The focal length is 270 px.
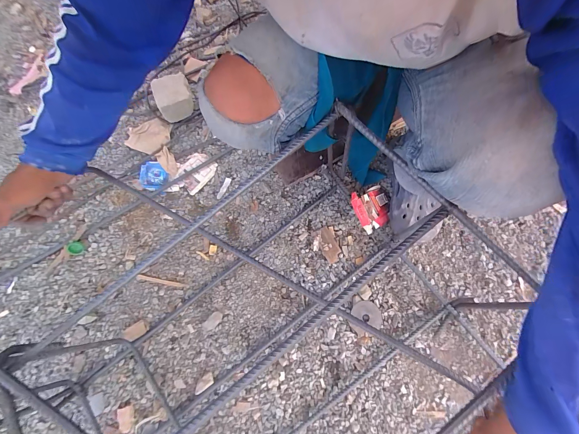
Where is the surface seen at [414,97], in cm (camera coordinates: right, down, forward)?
(15.4, -14.8, 32.7)

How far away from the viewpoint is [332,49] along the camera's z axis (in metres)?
0.29

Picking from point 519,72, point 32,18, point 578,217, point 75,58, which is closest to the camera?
point 578,217

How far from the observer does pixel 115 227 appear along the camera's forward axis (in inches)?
25.01

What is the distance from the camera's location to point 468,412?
26.8cm

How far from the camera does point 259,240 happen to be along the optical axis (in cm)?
60.7

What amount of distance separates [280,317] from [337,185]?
0.31m

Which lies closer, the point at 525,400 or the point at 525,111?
the point at 525,111

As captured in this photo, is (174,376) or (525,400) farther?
(174,376)

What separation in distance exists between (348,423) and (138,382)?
41.5 centimetres

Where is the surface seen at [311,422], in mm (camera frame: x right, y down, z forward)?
(40, 386, 497)

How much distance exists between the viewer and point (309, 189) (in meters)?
0.63

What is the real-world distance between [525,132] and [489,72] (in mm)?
71

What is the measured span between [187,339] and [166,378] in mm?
77

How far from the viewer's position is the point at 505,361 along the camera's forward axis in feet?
1.65

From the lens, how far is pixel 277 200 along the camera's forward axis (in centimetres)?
63.3

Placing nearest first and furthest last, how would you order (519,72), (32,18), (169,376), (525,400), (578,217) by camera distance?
(578,217) < (519,72) < (525,400) < (169,376) < (32,18)

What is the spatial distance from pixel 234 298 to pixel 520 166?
51.9 cm

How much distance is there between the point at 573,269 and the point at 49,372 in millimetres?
824

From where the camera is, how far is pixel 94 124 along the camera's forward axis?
1.234 ft

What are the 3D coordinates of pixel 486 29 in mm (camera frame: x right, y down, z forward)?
(125, -119, 168)

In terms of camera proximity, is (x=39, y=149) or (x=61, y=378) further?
(x=61, y=378)

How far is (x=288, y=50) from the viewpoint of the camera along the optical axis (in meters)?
0.32
